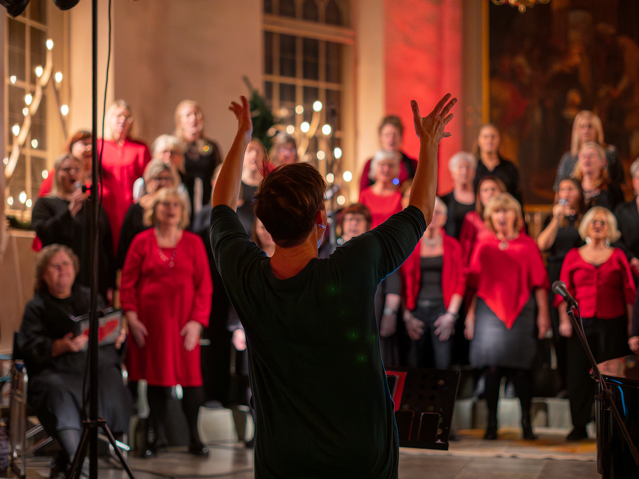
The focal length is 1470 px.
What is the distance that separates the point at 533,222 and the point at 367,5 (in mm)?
3589

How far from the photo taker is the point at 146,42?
50.1 ft

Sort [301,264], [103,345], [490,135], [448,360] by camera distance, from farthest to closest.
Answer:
[490,135], [448,360], [103,345], [301,264]

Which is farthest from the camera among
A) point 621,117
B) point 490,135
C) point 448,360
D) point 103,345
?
point 621,117

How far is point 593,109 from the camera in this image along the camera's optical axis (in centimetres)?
1772

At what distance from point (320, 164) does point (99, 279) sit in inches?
361

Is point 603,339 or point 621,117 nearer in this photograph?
point 603,339

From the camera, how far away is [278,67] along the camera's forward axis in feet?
61.0

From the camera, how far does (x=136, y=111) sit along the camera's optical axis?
14836 millimetres

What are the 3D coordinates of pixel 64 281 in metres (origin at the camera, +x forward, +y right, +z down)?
(8.44, -1.47, 0.24)

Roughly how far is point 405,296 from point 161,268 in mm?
2004

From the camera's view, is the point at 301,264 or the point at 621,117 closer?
the point at 301,264

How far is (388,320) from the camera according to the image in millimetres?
10381

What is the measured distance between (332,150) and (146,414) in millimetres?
6710

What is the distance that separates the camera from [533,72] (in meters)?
18.4

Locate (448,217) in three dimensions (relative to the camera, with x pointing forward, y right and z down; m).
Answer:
(11.50, 1.01, -0.17)

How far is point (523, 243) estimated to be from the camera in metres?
10.5

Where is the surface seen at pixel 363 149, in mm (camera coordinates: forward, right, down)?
(18967, 571, -1170)

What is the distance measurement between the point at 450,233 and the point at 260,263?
8217mm

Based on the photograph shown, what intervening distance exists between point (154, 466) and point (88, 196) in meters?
2.96

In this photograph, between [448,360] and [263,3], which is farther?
[263,3]

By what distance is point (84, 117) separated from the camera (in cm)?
1420

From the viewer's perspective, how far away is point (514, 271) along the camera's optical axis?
10330 mm
